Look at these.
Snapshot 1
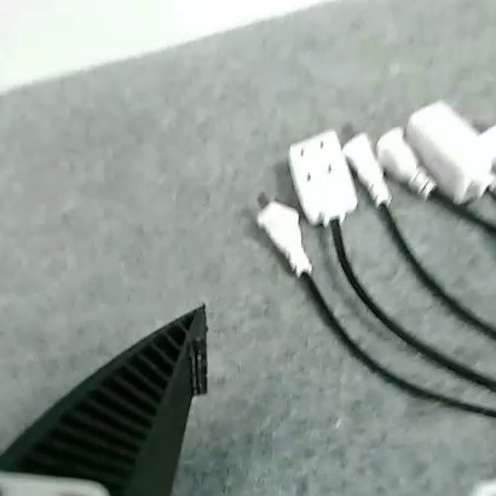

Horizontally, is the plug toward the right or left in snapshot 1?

Right.

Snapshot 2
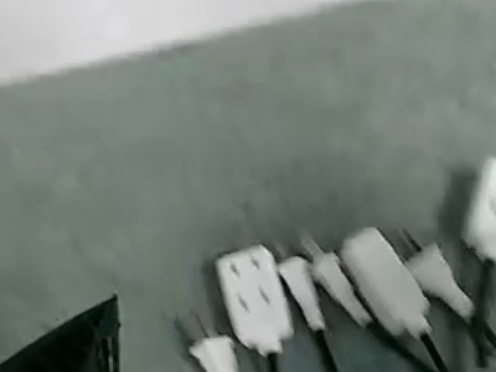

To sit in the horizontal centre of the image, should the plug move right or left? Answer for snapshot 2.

Left.

